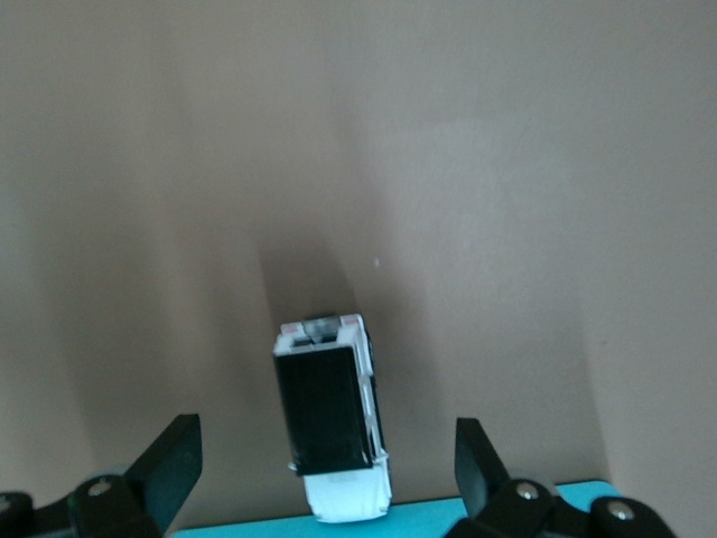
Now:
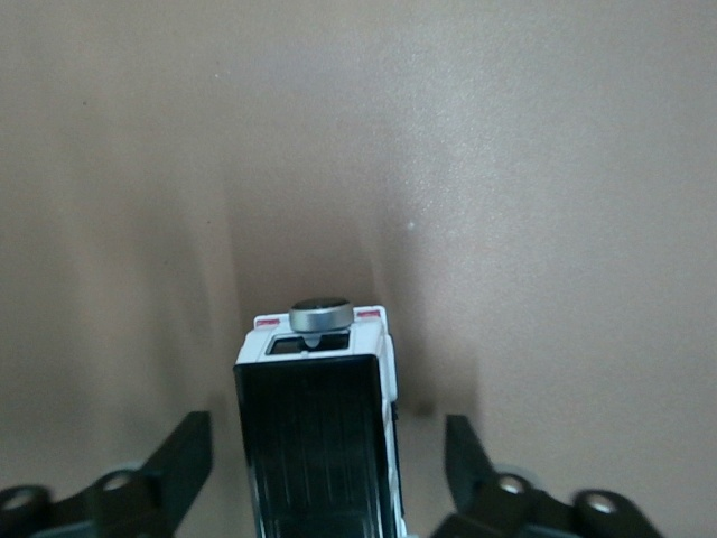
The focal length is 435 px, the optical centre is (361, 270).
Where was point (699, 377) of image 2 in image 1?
[571, 351]
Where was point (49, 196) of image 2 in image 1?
[148, 253]
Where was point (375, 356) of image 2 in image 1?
[354, 347]
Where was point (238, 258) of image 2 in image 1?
[267, 287]
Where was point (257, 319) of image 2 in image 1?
[282, 326]
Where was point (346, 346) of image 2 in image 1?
[336, 340]
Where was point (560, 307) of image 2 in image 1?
[476, 310]
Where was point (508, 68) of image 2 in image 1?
[432, 160]
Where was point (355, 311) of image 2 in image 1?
[341, 318]
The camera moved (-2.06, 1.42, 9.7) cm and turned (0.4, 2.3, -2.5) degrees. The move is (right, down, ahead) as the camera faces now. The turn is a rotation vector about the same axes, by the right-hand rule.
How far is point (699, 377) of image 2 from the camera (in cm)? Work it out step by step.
Match in image 1: (571, 351)
Lens distortion: small
With the camera's turn undone = (571, 351) rotated by (-0.4, -2.3, 2.5) degrees = (546, 361)
Disparity in x = 546 - 699 = -153 px
Pixels from centre = 546 - 361 = 185 px
Depth = (focal length * move right - pixels from centre * move ahead) / disparity = (435 * (-2.06) - 185 * 9.7) / (-153) = (-896.1 - 1794.5) / (-153) = -2690.6 / (-153) = 17.6 cm
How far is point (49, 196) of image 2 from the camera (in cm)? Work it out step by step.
Match in image 1: (148, 253)
Lens distortion: small
With the camera's turn undone = (148, 253) rotated by (-0.4, -2.3, 2.5) degrees = (127, 246)
Disparity in x = 127 - 49 = 78 px
Pixels from centre = 127 - 361 = -234 px
Depth = (focal length * move right - pixels from centre * move ahead) / disparity = (435 * (-2.06) - (-234) * 9.7) / 78 = (-896.1 - (-2269.8)) / 78 = 1373.7 / 78 = 17.6 cm
